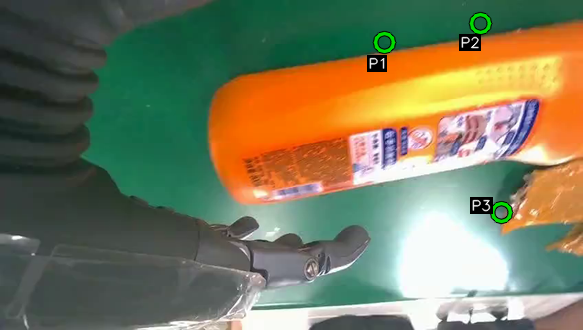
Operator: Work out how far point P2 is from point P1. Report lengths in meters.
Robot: Best guess: 0.052 meters.
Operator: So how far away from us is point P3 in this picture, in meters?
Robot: Somewhere near 0.328 meters.
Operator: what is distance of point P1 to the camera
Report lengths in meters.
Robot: The depth is 0.169 meters.
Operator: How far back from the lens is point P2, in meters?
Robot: Looks like 0.163 meters.
